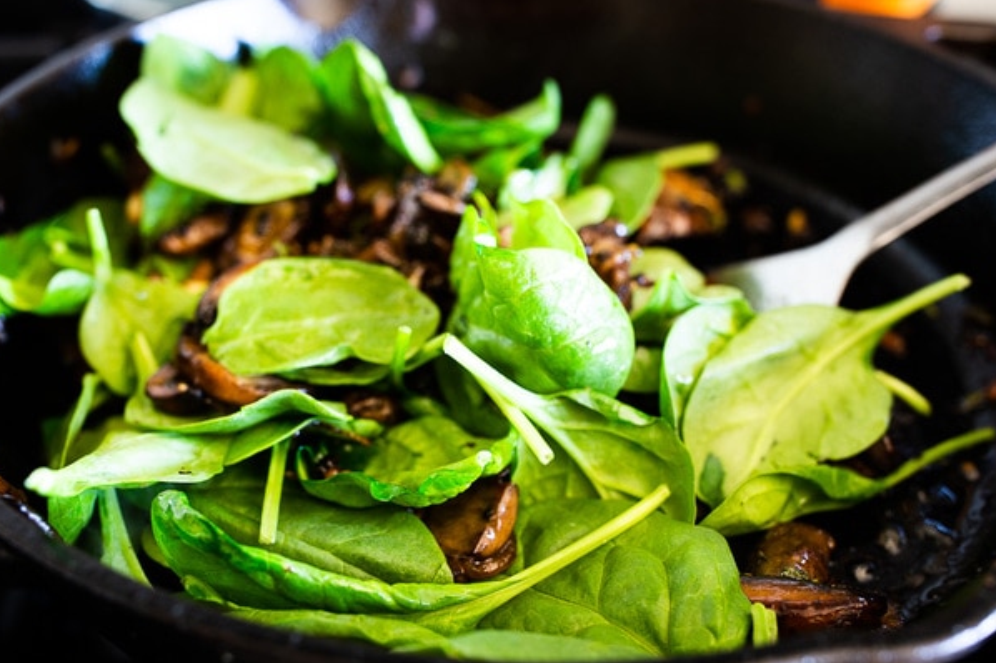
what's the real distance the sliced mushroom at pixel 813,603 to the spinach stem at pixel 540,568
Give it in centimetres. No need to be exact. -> 5 cm
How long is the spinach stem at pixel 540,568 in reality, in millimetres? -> 49 mm
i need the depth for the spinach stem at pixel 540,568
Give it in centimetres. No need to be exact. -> 29 cm
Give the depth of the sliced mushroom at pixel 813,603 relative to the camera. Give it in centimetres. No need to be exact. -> 29 cm
